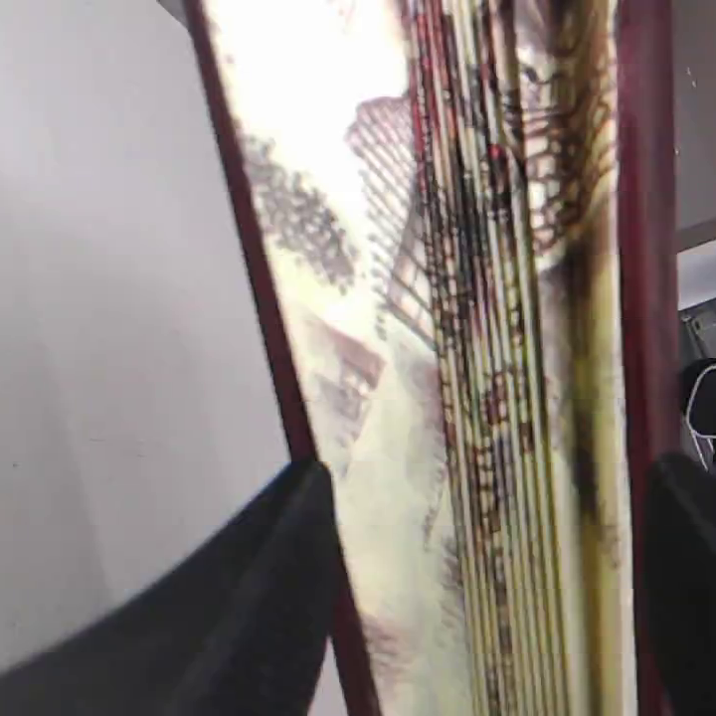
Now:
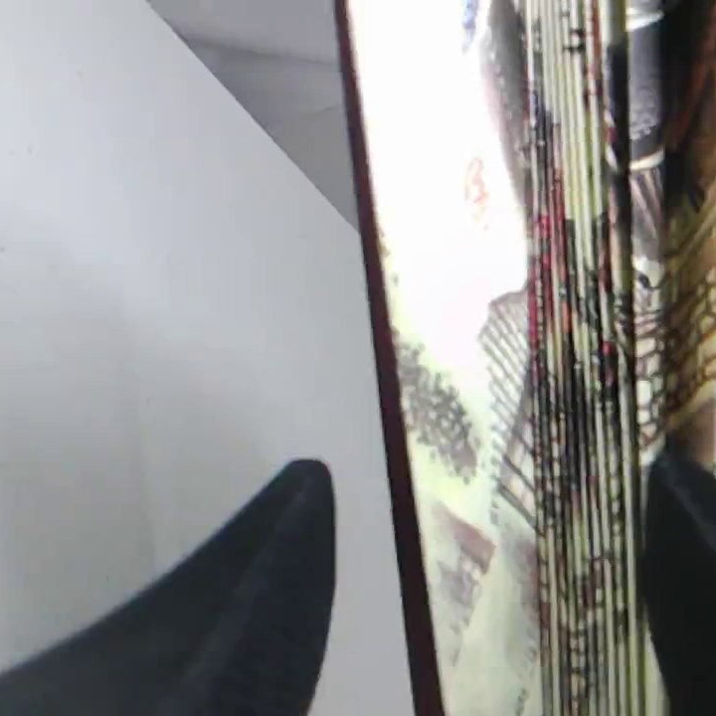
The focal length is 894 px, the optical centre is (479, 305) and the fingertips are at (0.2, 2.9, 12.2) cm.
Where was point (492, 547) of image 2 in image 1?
[381, 363]
